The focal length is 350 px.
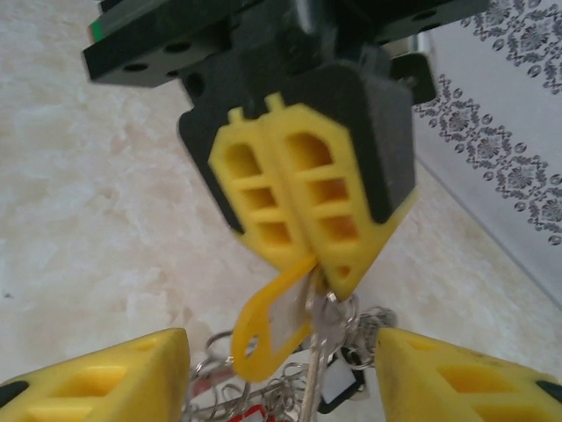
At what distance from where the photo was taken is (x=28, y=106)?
33.7 cm

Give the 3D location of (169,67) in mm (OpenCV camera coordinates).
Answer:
(-31, -41, 95)

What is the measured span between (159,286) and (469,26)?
53.1 cm

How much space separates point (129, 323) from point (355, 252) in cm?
21.4

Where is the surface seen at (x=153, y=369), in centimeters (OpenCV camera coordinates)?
(-2.6, 3.1, 6.9)

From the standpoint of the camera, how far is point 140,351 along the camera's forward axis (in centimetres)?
7.6

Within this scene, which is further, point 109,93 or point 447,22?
point 109,93

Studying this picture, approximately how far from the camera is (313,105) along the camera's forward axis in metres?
0.071

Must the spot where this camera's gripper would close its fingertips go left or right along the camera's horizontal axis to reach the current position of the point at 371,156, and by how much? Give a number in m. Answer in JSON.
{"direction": "right", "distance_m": 0.019}

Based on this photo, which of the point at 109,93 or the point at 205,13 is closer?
the point at 205,13

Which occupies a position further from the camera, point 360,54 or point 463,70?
point 463,70

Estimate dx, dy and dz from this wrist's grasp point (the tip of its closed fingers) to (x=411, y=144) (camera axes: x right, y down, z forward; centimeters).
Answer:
(3.7, -5.5, 0.6)

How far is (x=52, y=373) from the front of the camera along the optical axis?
0.222 feet

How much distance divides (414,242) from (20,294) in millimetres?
386

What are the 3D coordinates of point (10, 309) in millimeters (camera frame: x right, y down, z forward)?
(-180, 62, 226)

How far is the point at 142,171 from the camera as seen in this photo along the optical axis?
1.107 ft

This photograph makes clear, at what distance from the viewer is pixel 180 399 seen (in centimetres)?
8.4

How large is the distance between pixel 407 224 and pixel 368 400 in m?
0.229

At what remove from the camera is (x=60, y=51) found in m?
0.405

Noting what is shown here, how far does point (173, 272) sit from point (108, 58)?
0.218 meters

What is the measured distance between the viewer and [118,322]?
0.245 meters

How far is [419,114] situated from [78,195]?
1.673 ft

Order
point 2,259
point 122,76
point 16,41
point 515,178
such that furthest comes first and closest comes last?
point 515,178 > point 16,41 > point 2,259 > point 122,76

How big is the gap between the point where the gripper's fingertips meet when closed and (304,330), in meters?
0.007

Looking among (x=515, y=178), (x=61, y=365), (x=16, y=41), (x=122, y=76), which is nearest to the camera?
(x=61, y=365)

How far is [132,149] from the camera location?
1.152ft

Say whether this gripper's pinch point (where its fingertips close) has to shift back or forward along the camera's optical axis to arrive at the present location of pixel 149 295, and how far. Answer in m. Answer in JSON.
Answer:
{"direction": "forward", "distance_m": 0.171}
